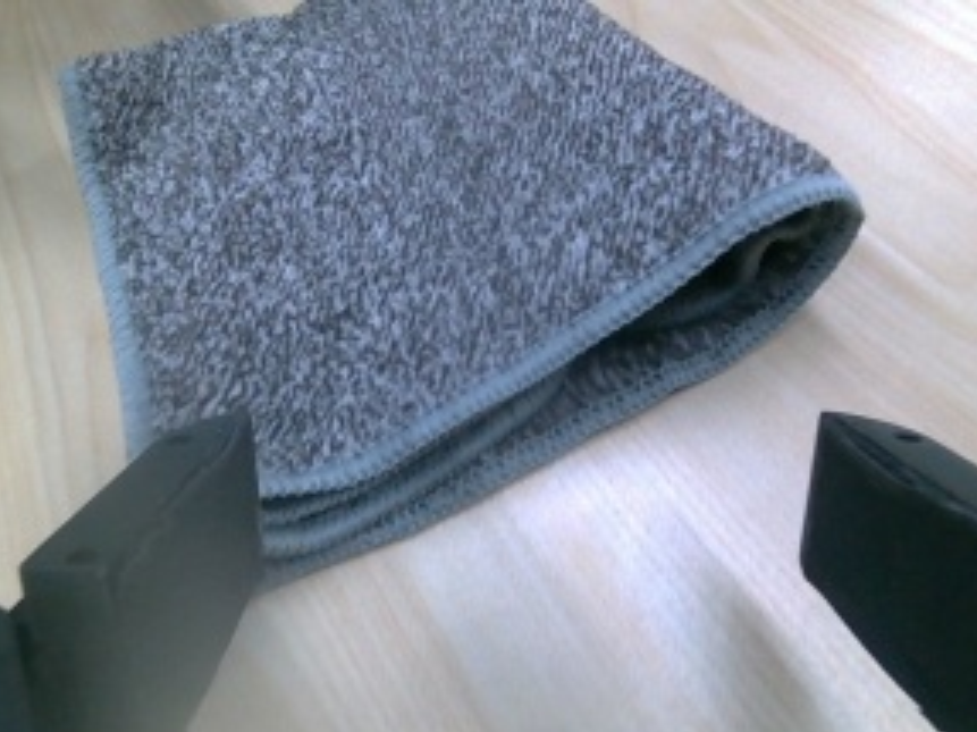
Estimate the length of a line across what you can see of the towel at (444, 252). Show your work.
Actual size ~ 13.5 cm
Edges: (115, 338), (820, 156)
Size in pixels = sqrt((820 - 115)**2 + (338 - 156)**2) = 728 px
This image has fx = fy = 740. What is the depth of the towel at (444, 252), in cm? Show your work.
Distance from the camera = focal length * actual size / size in pixels = 740 * 13.5 / 728 = 13.7 cm
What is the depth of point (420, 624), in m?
0.13
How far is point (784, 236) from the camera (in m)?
0.14
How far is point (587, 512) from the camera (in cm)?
13.5
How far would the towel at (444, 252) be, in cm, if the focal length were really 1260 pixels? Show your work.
Distance from the camera = focal length * actual size / size in pixels = 1260 * 13.5 / 728 = 23.4 cm
